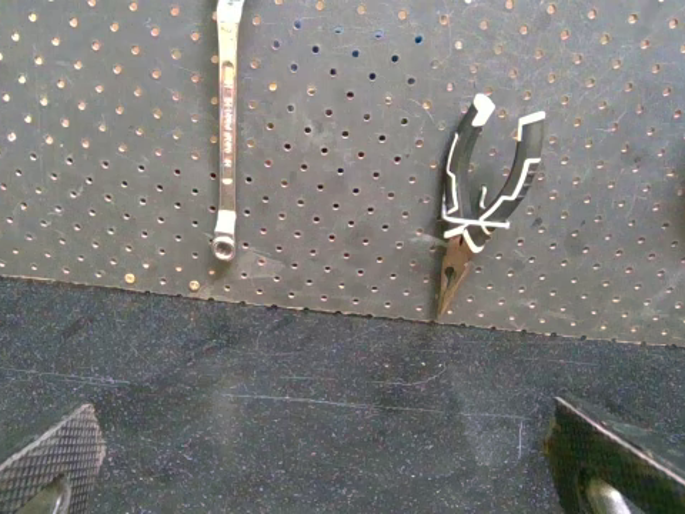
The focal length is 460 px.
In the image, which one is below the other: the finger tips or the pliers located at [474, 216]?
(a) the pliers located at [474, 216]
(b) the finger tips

b

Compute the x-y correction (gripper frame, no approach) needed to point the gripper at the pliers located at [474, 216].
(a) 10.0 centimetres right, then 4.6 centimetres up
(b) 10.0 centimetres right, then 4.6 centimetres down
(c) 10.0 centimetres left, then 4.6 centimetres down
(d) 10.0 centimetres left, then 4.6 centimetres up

b

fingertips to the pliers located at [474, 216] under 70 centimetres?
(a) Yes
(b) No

a

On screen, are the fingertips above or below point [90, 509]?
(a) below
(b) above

b

